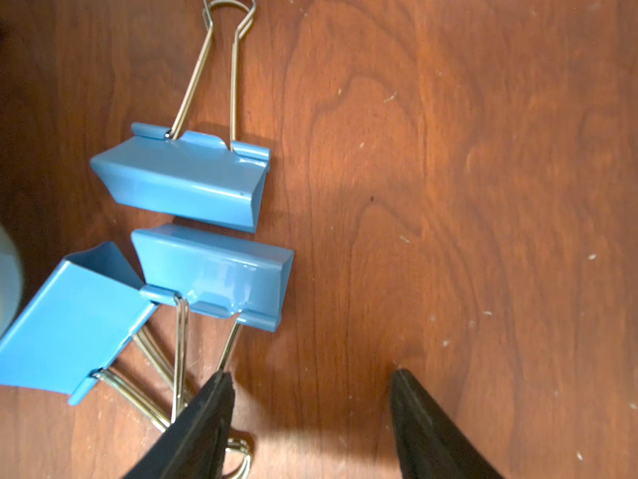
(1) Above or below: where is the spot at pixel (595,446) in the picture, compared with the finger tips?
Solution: below
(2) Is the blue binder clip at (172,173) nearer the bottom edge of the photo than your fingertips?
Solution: no
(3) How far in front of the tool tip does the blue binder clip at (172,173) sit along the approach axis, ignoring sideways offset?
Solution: 2.1 cm
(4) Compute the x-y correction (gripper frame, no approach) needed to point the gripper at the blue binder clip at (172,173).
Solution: left by 4.6 cm, up by 6.6 cm
